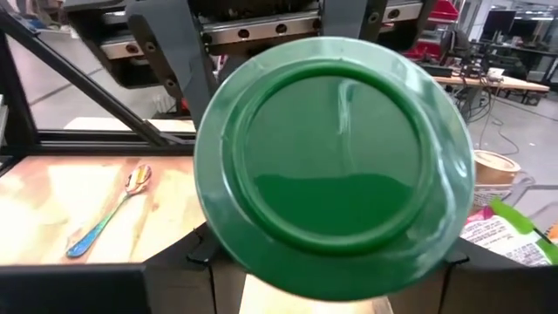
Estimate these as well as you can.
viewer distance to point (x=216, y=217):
60 millimeters
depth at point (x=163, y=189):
460 millimeters
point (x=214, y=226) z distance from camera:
60 millimeters
